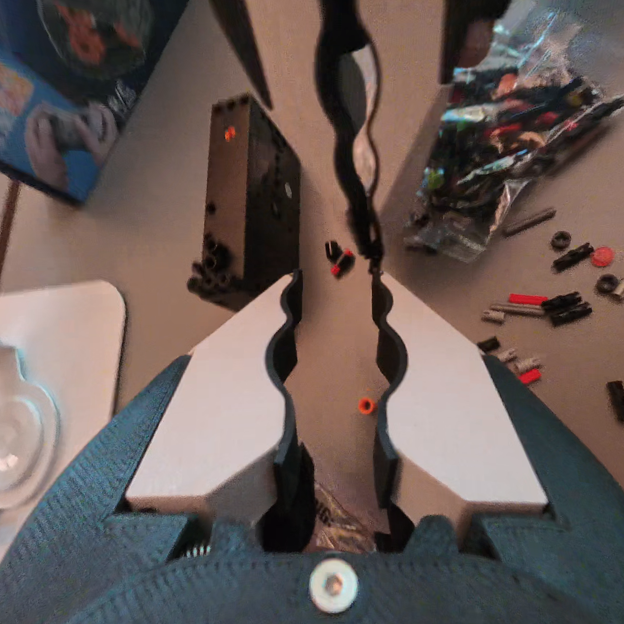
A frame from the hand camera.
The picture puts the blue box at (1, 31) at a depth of 243 mm.
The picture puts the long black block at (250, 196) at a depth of 189 mm.
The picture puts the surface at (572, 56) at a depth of 182 mm.
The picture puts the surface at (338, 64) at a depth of 139 mm.
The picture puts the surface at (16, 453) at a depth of 277 mm.
